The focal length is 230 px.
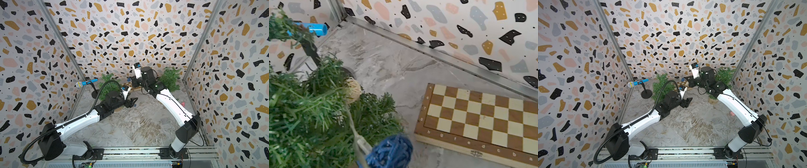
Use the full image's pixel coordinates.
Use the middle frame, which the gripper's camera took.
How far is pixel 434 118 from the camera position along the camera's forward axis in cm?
48.4

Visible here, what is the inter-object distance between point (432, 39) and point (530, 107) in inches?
11.30

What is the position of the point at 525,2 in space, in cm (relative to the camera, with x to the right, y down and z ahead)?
(22.0, -13.9, 41.7)

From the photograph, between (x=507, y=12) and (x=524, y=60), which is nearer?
(x=507, y=12)

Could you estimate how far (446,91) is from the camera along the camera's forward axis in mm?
517

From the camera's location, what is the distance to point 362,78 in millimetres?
612

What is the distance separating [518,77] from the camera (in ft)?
1.816

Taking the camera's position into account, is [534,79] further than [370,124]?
Yes

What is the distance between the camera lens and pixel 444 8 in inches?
21.06

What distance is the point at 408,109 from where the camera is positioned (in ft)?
1.774

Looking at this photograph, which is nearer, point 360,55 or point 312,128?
point 312,128

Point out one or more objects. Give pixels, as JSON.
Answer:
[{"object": "cream ball", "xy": [353, 90]}, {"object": "blue ball", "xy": [388, 154]}]

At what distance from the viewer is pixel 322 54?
0.689 meters

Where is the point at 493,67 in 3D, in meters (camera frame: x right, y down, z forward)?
(0.221, -0.039, 0.578)

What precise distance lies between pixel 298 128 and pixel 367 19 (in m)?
0.611

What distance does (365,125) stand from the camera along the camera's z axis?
30.2cm

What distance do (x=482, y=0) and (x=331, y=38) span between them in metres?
0.472

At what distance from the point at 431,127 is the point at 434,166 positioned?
0.226 ft
